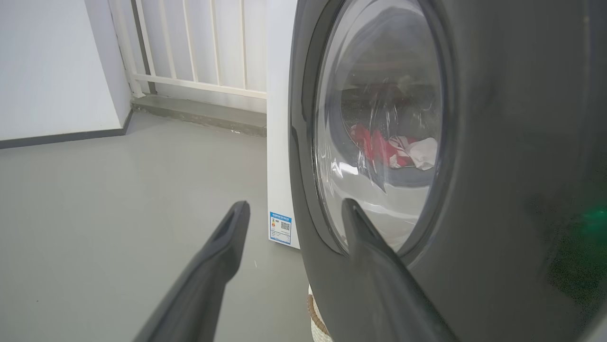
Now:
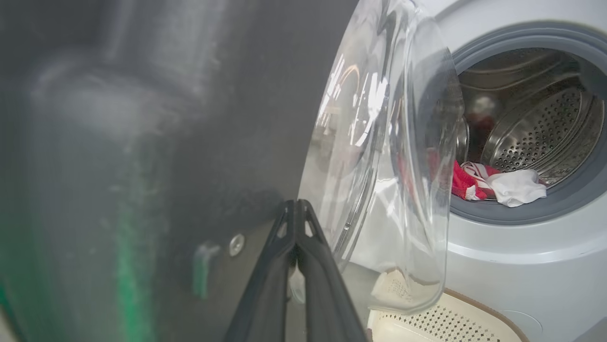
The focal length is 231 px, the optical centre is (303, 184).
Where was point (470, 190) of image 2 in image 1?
[392, 159]
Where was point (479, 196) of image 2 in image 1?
[400, 164]
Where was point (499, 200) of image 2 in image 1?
[416, 165]
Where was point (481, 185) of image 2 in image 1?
[401, 154]
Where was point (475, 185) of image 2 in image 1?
[396, 154]
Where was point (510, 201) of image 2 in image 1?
[424, 165]
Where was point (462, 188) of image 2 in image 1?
[386, 158]
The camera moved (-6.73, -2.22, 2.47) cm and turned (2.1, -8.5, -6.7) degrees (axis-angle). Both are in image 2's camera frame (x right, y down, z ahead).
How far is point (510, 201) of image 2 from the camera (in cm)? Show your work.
In image 1: (424, 165)
Lens distortion: too large to triangulate
Depth ≈ 46.2 cm
